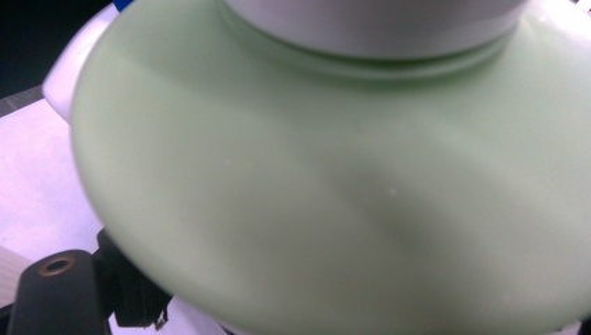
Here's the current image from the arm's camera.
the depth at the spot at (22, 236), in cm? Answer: 26.5
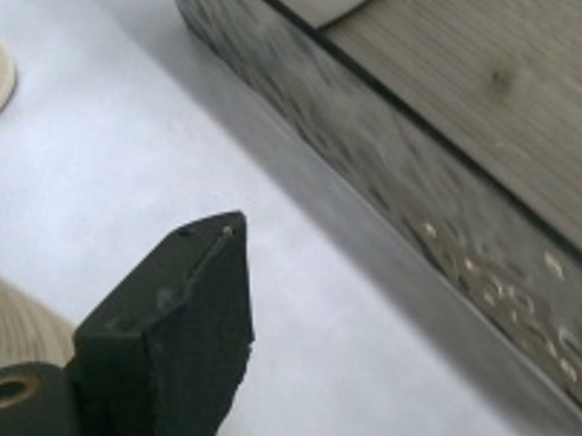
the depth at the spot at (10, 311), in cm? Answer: 11.9
